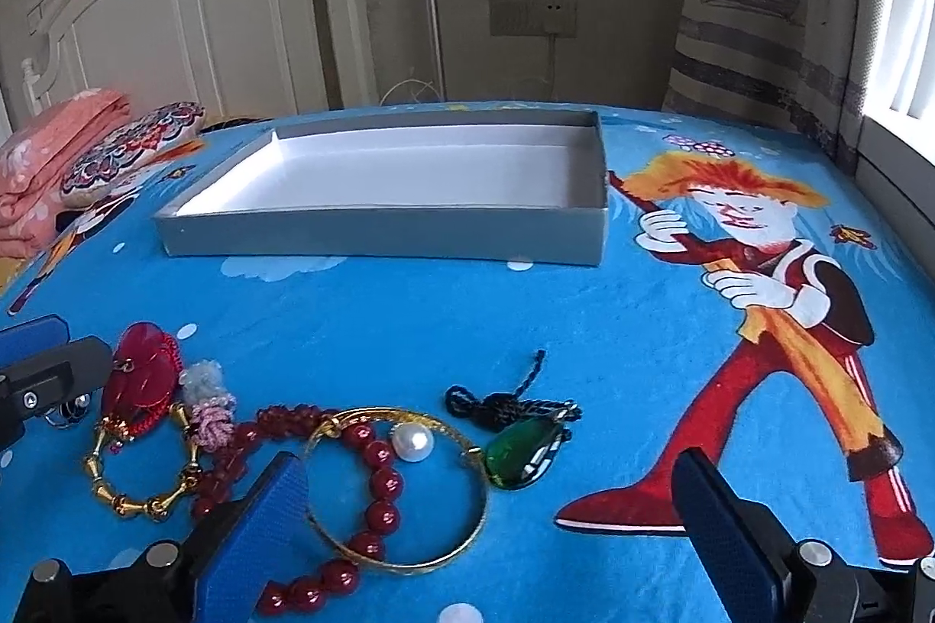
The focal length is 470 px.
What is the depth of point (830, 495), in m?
0.130
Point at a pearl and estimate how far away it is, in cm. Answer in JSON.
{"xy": [412, 440], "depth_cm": 15.3}
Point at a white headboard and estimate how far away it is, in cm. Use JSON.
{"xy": [175, 13], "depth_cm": 80.0}
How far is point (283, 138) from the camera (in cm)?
38.3
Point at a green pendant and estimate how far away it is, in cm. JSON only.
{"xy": [523, 450], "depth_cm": 15.2}
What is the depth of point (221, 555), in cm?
6.9
